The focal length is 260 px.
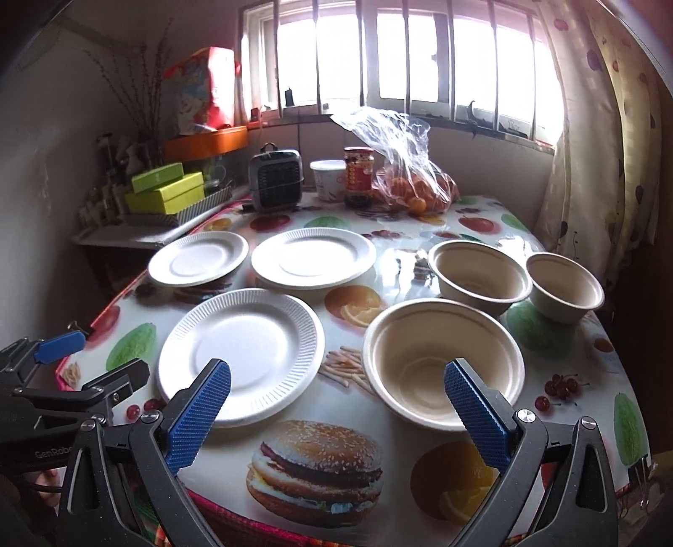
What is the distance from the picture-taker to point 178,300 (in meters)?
0.31

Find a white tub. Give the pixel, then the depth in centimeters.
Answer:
[332,179], 56.1 centimeters

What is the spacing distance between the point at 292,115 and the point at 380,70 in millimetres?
336

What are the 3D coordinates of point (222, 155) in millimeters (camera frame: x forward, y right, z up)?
(687, -359, 410)

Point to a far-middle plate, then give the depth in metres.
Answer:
(313, 258), 0.369 metres

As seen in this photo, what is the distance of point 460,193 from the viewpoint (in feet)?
2.29

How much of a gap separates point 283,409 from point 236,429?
4.4cm

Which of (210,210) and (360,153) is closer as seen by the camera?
(360,153)

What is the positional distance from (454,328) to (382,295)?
10.6 cm

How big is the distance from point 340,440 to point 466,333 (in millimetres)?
144

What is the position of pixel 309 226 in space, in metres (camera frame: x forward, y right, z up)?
(0.478, -0.049, 0.113)

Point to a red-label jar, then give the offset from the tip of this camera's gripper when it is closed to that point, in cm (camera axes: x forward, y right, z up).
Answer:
[358, 175], offset (38.1, 4.6, 27.0)

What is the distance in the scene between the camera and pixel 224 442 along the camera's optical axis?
162mm

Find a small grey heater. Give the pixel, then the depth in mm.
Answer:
(276,179), 505 mm

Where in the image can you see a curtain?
(606, 168)

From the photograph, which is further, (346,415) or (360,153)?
(360,153)

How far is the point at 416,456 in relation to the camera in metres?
0.15

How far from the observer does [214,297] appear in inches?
11.49

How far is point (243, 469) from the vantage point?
145 mm

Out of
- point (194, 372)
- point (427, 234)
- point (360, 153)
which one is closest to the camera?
point (194, 372)

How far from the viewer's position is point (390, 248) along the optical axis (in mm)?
399

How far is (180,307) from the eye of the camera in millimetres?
298
